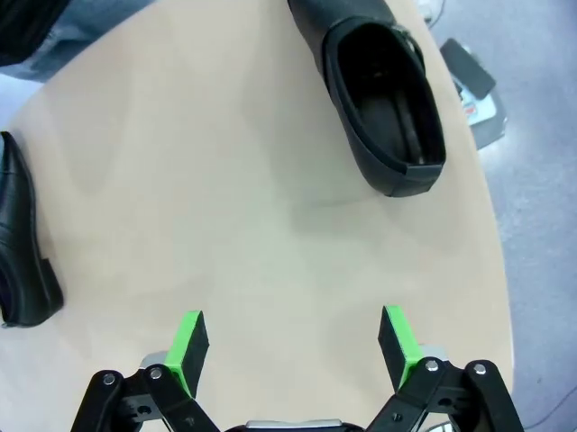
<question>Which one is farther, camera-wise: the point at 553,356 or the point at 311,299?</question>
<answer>The point at 553,356</answer>
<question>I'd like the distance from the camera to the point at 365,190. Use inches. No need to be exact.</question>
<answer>12 inches</answer>
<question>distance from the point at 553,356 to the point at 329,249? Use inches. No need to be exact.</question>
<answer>65 inches</answer>
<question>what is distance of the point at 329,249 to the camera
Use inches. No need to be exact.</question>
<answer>12 inches</answer>
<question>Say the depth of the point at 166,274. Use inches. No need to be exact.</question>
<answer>13 inches</answer>
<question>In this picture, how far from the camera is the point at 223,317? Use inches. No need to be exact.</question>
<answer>13 inches</answer>
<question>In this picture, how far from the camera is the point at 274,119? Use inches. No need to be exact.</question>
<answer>12 inches</answer>
